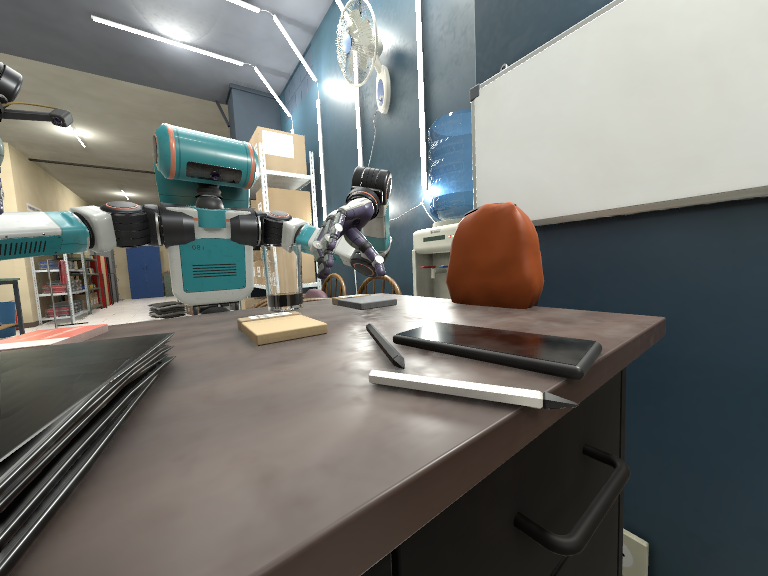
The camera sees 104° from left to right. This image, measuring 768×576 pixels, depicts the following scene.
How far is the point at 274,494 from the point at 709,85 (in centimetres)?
65.1

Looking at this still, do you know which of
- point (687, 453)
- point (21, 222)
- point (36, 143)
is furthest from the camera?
point (36, 143)

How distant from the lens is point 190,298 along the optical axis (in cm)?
89.2

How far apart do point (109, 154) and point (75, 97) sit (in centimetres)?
218.9

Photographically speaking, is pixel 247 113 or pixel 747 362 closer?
pixel 747 362

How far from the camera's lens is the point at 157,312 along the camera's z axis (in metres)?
5.446

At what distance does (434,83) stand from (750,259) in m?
1.667

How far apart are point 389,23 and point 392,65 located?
0.859 ft

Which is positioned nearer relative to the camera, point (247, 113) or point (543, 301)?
point (543, 301)

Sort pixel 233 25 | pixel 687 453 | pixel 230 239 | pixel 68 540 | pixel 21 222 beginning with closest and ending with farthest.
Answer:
pixel 68 540 → pixel 687 453 → pixel 21 222 → pixel 230 239 → pixel 233 25

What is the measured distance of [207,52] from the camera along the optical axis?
2969 millimetres

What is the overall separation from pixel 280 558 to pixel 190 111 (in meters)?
5.556

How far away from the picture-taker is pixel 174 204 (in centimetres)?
82.3

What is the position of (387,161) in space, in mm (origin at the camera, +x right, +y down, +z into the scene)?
(24, -867, 2054)

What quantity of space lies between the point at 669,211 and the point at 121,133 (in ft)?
22.107

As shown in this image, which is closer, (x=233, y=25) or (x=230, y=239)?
(x=230, y=239)

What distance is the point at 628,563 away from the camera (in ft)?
1.725

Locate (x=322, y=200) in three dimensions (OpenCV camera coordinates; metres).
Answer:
(-0.596, -0.848, 2.905)

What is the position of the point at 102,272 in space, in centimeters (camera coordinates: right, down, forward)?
(-746.8, -41.1, 795.1)

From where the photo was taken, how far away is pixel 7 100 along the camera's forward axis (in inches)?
16.97

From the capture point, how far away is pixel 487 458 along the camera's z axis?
13.1 centimetres

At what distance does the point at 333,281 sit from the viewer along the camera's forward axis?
9.639ft

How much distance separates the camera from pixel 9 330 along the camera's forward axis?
4.365m
